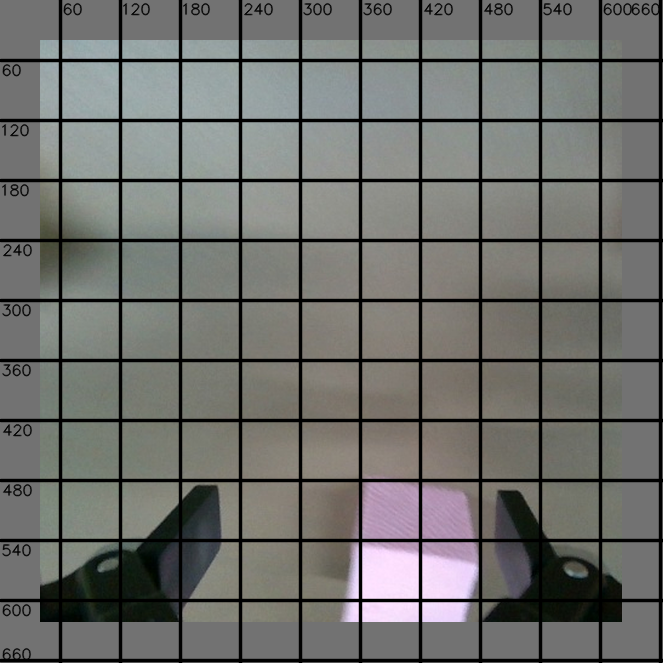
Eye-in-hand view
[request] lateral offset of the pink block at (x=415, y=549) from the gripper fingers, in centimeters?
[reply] Right by 2.4 centimeters
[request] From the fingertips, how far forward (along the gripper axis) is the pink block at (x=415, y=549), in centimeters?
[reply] 6.5 centimeters
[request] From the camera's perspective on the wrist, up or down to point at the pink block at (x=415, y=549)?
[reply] Down
